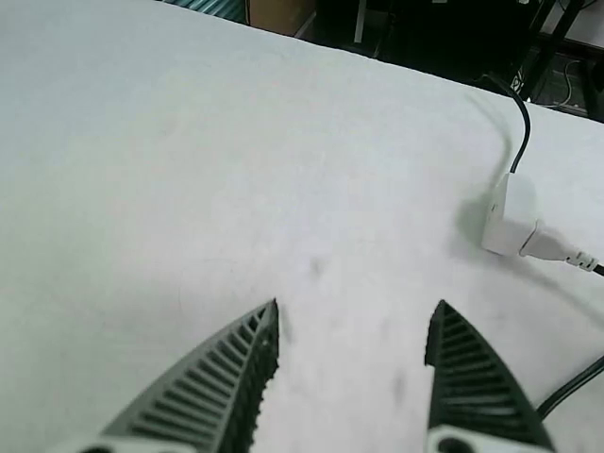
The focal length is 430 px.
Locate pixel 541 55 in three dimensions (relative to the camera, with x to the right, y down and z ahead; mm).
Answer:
(675, -487, 1211)

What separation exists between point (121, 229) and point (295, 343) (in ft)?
0.41

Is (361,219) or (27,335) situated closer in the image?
(27,335)

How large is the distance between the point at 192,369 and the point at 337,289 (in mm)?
153

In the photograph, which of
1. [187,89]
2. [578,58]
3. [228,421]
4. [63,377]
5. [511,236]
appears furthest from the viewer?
[578,58]

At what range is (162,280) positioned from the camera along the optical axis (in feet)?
0.77

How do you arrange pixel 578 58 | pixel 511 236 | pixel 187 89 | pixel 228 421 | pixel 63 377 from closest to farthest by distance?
pixel 228 421 < pixel 63 377 < pixel 511 236 < pixel 187 89 < pixel 578 58

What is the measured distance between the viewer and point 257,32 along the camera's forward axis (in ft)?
1.32

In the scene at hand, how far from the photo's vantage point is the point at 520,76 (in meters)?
1.32

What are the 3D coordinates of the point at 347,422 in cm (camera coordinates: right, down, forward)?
(2.1, 9.1, 19.9)

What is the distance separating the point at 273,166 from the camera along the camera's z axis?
297 millimetres

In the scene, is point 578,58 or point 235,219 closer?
point 235,219

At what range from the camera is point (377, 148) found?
317 mm

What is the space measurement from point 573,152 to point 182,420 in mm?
356

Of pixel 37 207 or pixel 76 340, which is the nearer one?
pixel 76 340

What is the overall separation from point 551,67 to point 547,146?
171.6cm

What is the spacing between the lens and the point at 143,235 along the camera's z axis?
25.2 cm

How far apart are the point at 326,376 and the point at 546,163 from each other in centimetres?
23.9

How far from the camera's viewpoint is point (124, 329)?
21.6 centimetres

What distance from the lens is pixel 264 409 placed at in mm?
199

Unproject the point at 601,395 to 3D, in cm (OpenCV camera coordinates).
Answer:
(15.3, 8.6, 21.7)

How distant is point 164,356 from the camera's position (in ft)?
0.69

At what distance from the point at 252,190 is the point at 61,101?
0.549 feet
